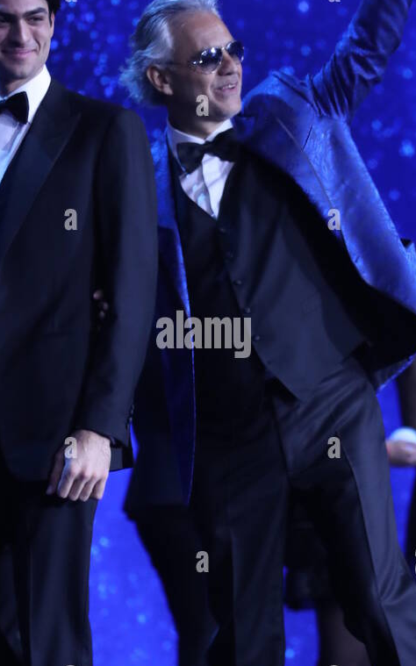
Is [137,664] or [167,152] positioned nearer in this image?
[167,152]

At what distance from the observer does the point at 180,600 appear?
866 cm

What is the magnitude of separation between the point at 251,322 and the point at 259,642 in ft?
2.19

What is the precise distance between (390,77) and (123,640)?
212 cm

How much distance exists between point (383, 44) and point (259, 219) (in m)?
0.47

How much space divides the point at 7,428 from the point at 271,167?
1286mm

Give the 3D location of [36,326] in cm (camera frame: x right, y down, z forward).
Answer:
(-32, -1, 614)

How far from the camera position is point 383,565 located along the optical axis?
666 centimetres

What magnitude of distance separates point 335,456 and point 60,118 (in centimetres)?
95

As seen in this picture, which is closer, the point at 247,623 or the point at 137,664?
the point at 247,623

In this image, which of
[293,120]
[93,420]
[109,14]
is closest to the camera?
[93,420]

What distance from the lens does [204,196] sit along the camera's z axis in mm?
7106

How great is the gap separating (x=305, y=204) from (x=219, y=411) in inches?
19.7

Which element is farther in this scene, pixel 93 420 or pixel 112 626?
pixel 112 626

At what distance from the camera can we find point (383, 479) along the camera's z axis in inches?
271

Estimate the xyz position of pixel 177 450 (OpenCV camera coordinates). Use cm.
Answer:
(-6, 25, 695)

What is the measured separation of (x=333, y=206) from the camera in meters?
6.94

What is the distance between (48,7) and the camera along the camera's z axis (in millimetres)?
6434

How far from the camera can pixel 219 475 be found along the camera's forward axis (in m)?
6.86

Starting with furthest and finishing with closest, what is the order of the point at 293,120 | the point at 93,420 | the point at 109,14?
the point at 109,14
the point at 293,120
the point at 93,420

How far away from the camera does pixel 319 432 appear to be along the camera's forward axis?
6.80m

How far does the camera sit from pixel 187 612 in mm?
8639

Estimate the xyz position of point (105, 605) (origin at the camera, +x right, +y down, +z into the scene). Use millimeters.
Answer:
(-336, 895, 10739)
